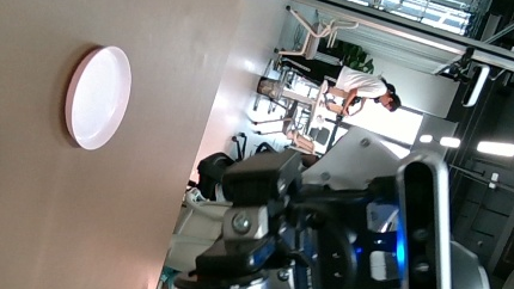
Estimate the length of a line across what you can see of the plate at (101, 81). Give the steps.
True span ~ 18.8 cm
Edges: (86, 149), (109, 47)
Span in the image = sqrt((109 - 86)**2 + (149 - 47)**2) = 105 px
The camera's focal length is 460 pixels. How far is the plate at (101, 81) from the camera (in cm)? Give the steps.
Distance from the camera = focal length * true span / span in the image = 460 * 18.8 / 105 = 82.4 cm
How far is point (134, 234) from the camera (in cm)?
129.2
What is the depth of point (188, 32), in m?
1.156
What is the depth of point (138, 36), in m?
0.920
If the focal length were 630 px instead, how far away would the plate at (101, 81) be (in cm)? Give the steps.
Distance from the camera = focal length * true span / span in the image = 630 * 18.8 / 105 = 112.8 cm
